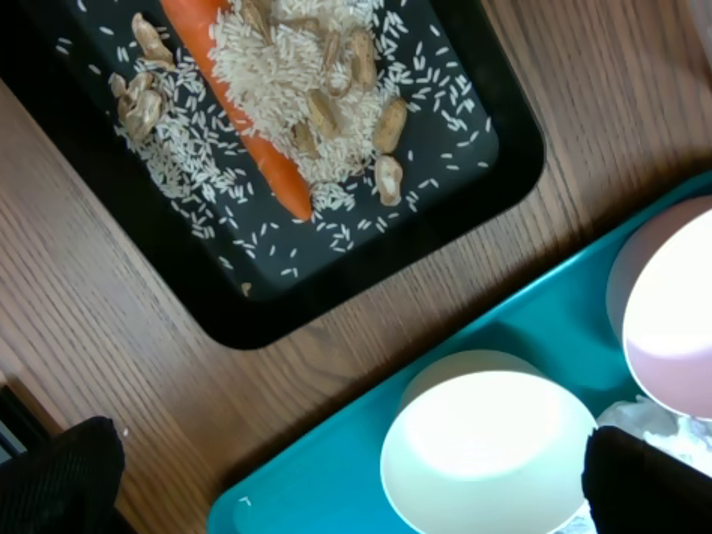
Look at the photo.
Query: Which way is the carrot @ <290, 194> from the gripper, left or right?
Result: From what I can see, left.
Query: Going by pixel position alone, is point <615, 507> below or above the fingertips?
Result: Point <615, 507> appears below the fingertips in the photo.
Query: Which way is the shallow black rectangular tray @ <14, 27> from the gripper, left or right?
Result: From what I can see, left.
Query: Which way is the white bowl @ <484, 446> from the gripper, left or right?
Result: From what I can see, right.
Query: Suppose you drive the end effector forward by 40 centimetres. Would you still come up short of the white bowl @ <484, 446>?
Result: no
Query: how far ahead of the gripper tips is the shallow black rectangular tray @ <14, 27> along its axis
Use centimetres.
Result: Approximately 18.9 centimetres.
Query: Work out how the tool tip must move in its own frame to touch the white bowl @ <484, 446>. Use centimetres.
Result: In gripper coordinates, the offset from the fingertips to the white bowl @ <484, 446> is 8.3 centimetres to the right, 16.2 centimetres down and 15.8 centimetres forward.
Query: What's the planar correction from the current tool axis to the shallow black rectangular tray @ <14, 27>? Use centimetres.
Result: The gripper should go 16.4 centimetres to the left and 7.5 centimetres up.
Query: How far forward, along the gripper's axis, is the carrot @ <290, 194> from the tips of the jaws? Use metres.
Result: 0.170 metres ahead.
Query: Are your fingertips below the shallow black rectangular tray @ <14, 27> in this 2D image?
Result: Yes.
